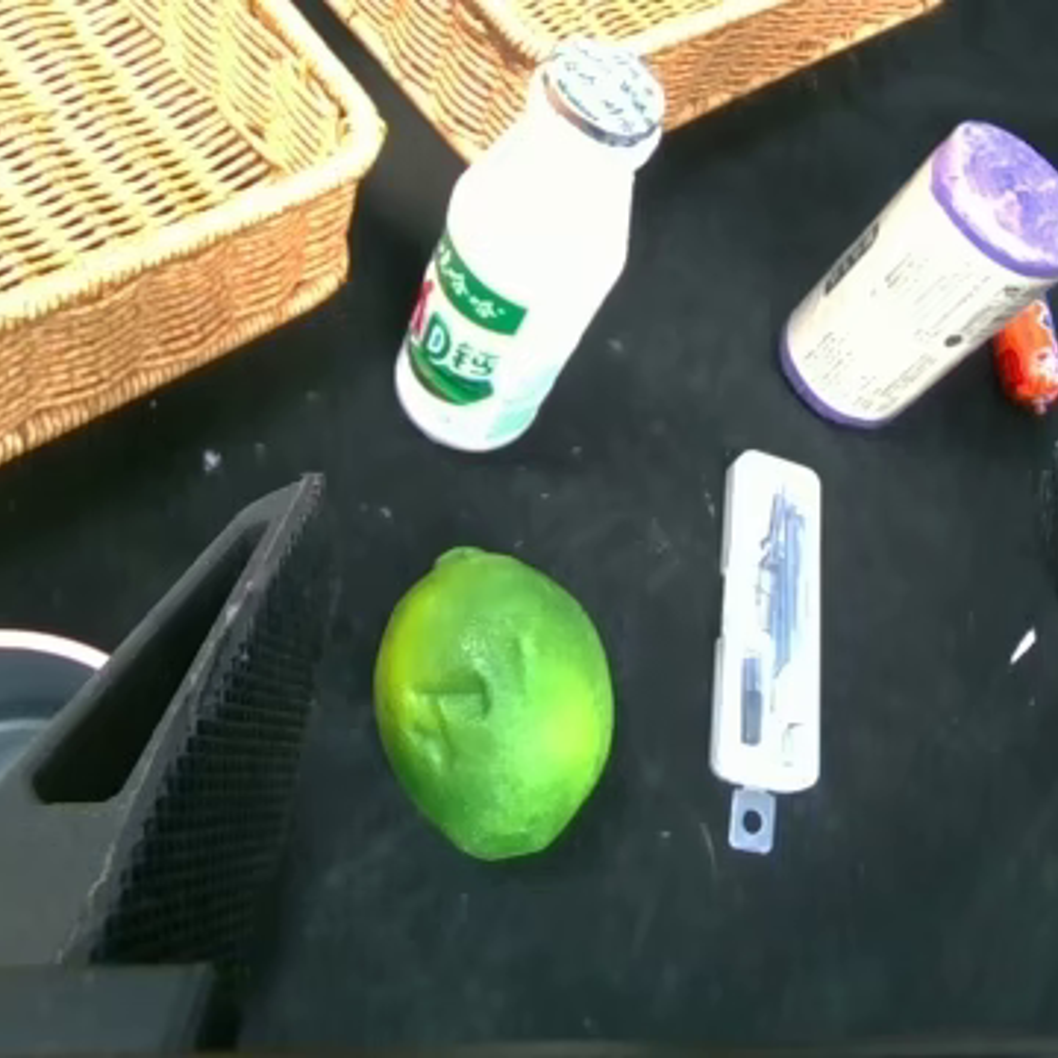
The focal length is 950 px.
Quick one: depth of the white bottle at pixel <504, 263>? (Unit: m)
0.252 m.

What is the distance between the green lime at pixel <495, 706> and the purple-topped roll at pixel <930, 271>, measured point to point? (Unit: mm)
218 mm.

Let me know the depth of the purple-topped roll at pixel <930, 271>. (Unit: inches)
13.2 in.

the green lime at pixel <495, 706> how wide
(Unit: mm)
71 mm.

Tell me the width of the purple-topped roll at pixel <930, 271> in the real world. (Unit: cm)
6.0 cm.

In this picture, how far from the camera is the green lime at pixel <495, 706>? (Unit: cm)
24.0 cm.

